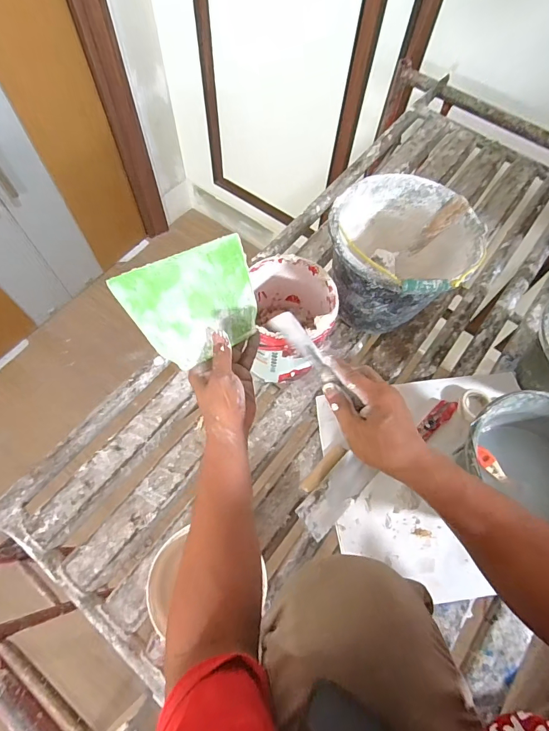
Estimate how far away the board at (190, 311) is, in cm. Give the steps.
Endpoints: (116, 300), (245, 254)
Physical span ≈ 16.5 cm
Apparent span = √((245 − 116)² + (300 − 254)²) = 137 px
Focal length ≈ 390 px
Distance from the camera = focal length × physical span / apparent span = 390 × 16.5 / 137 = 47.0 cm
